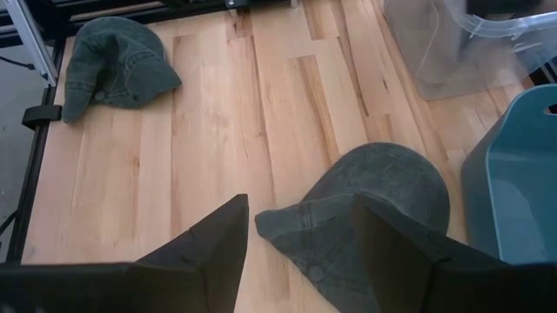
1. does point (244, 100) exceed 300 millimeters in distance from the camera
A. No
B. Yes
B.
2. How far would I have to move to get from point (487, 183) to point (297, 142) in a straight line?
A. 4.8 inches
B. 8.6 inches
B.
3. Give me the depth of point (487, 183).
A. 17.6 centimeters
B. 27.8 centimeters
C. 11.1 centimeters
B.
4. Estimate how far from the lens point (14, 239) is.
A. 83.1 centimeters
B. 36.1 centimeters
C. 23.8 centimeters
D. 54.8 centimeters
B.
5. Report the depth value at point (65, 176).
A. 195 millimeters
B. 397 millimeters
B.
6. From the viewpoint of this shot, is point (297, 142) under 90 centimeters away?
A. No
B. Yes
B.
